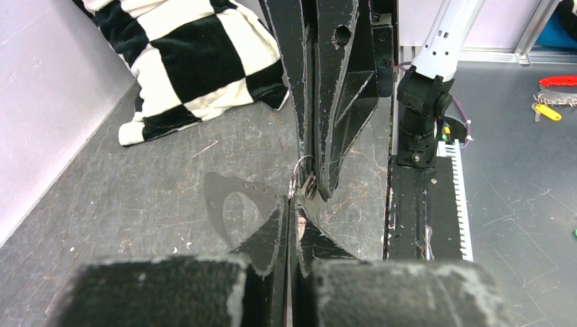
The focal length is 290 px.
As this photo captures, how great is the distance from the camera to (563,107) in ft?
1.993

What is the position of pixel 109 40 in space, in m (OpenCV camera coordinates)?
(-0.415, -0.280, 0.659)

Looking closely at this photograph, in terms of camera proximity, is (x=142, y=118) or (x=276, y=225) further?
(x=142, y=118)

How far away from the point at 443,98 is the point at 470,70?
0.978 ft

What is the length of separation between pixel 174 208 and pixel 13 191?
1.121ft

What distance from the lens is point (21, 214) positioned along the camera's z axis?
59.5cm

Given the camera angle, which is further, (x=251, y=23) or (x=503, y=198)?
(x=251, y=23)

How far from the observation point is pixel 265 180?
58.3 cm

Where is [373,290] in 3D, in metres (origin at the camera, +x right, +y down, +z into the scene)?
(0.009, 0.013, 0.031)

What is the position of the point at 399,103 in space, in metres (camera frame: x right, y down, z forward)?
(0.235, -0.134, 0.651)

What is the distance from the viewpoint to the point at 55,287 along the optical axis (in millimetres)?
496

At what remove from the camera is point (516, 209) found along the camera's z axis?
1.598ft

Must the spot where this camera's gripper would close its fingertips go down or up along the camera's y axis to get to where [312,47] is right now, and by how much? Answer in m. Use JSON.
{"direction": "up", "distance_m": 0.076}

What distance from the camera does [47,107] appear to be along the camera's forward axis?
63.9 centimetres

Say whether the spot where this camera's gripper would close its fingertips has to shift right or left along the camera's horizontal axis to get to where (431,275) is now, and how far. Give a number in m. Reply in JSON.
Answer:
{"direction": "right", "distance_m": 0.017}

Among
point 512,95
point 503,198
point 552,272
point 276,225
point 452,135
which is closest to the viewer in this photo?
point 276,225

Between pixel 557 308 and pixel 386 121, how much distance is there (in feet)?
1.341

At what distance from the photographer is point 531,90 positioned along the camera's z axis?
2.124ft

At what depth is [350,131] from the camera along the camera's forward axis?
0.583 ft

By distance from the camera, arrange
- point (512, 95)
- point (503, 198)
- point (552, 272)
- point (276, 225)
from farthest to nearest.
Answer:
point (512, 95) → point (503, 198) → point (552, 272) → point (276, 225)

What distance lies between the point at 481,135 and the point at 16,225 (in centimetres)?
95.0

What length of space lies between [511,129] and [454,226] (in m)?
0.269

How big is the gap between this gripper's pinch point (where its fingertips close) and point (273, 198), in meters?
0.409

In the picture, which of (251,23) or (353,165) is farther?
(251,23)

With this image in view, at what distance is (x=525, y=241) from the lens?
1.494 feet

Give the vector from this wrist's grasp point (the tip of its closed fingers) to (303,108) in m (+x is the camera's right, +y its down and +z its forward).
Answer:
(0.007, -0.047, -0.001)

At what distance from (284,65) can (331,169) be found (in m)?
0.058
